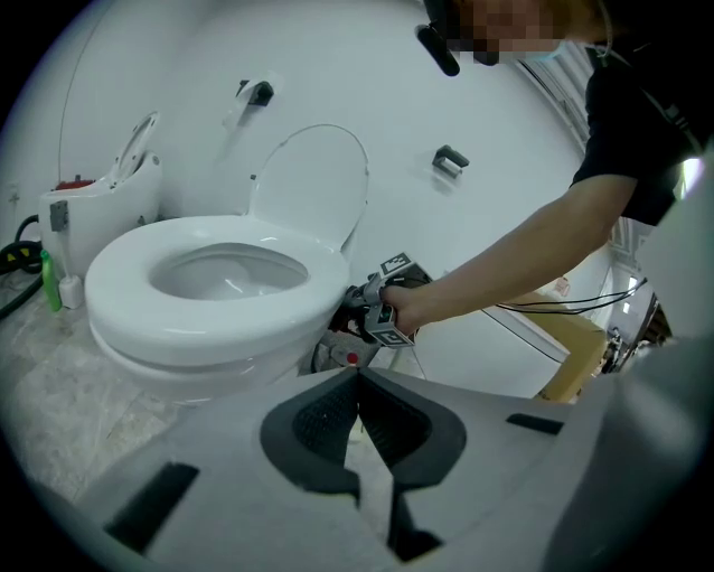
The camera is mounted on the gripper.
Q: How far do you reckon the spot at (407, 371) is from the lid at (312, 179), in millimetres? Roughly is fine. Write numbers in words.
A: nine hundred twelve millimetres
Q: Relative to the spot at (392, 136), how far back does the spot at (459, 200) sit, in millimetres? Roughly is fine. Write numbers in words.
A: one hundred forty-seven millimetres
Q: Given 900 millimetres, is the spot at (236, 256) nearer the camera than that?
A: yes
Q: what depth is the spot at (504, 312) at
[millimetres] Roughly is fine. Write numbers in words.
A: four hundred seventy-seven millimetres
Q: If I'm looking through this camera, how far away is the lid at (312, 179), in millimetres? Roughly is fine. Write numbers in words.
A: four hundred seventy-eight millimetres
